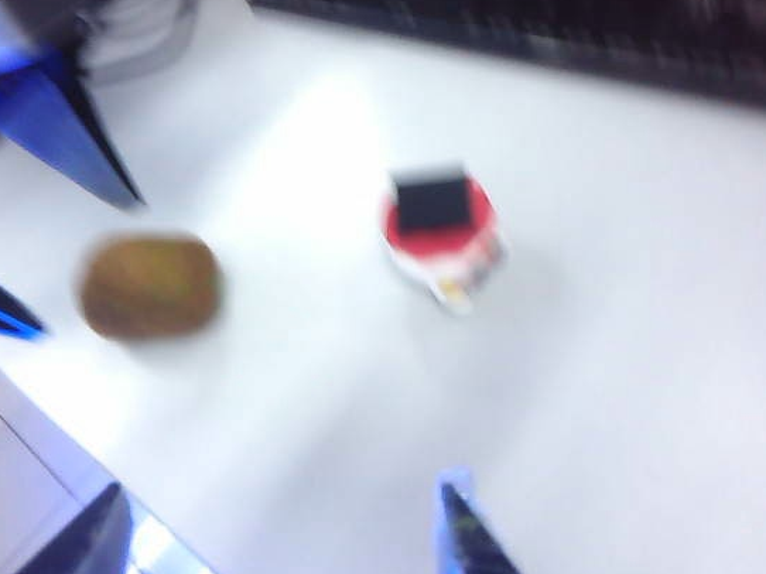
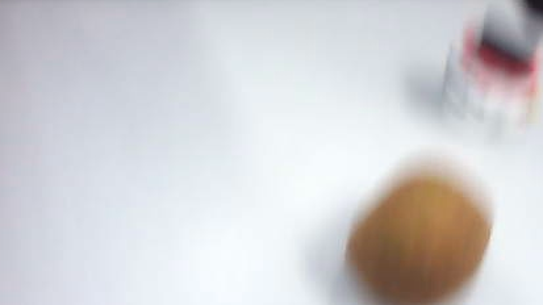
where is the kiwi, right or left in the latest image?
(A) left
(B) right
(B) right
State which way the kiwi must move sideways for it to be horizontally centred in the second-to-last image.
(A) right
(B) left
(A) right
